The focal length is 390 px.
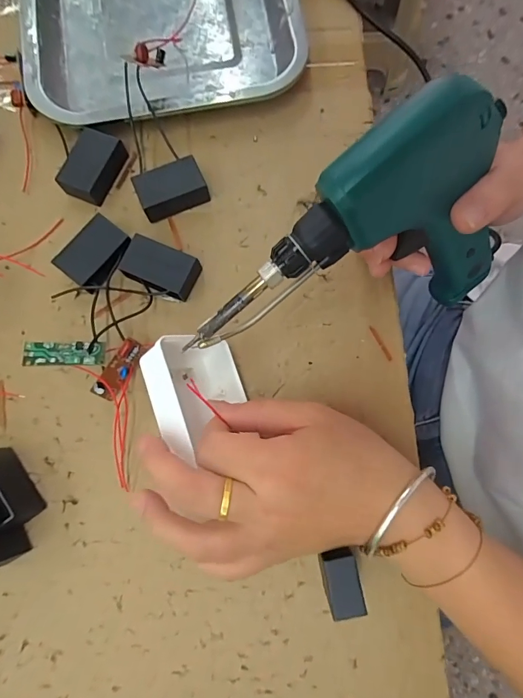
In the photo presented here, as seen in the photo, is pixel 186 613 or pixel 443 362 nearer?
pixel 186 613

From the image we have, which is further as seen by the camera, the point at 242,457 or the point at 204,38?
the point at 204,38

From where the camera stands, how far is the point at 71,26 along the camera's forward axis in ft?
1.130

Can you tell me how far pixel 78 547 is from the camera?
244 mm

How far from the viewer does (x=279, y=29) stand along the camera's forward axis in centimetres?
32.1

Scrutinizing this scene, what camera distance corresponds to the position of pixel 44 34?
32.9 cm

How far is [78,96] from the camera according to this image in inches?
12.89

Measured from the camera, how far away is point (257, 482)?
171 millimetres

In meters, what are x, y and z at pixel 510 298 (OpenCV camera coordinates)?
(0.161, -0.030, 0.242)

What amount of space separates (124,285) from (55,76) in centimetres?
17.9

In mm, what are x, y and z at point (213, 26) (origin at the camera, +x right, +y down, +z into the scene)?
(-36, -258, 336)

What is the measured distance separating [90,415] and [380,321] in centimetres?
20.8

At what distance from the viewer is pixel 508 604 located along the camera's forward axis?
0.190 meters

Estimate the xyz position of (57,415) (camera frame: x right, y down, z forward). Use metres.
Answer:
(-0.135, 0.047, 0.266)

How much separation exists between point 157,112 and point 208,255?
0.363ft

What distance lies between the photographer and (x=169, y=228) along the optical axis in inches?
11.65

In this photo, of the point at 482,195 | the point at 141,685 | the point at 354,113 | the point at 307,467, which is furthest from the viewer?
the point at 354,113

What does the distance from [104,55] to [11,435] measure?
11.92 inches

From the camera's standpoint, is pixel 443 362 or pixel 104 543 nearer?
pixel 104 543

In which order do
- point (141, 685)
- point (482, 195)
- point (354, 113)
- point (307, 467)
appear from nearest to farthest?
point (307, 467) < point (482, 195) < point (141, 685) < point (354, 113)

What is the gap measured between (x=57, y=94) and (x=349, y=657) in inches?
17.36

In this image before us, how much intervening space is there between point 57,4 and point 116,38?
0.195 feet

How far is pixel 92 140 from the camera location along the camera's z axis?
0.301 metres
